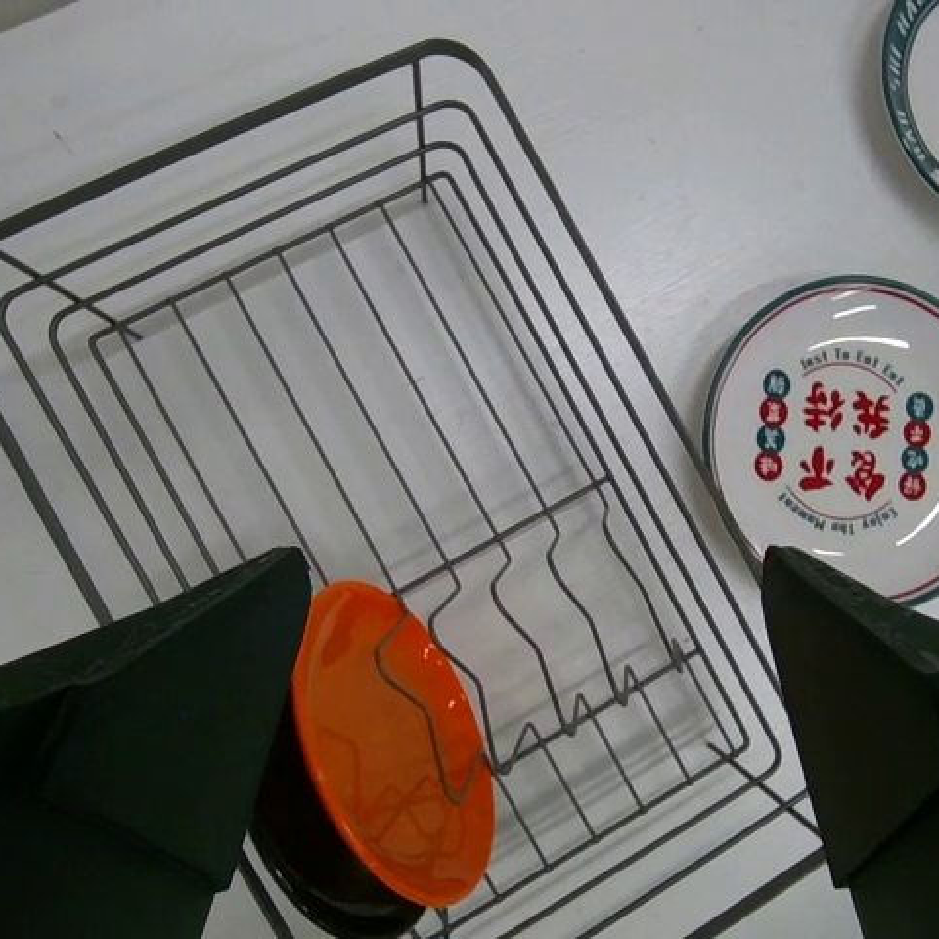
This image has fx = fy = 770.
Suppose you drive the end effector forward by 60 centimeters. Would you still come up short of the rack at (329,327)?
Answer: No.
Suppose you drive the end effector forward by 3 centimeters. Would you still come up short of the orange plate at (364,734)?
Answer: Yes.
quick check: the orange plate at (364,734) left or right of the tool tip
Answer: Left.
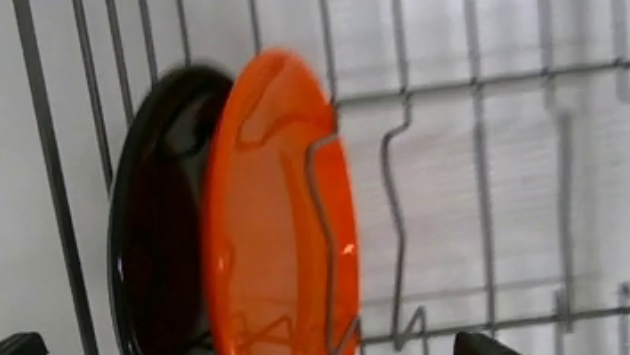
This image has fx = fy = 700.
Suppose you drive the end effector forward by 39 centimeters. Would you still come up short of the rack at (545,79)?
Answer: No.
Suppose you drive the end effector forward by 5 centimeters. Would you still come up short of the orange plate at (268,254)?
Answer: Yes.
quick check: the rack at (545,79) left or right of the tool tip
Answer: Right.
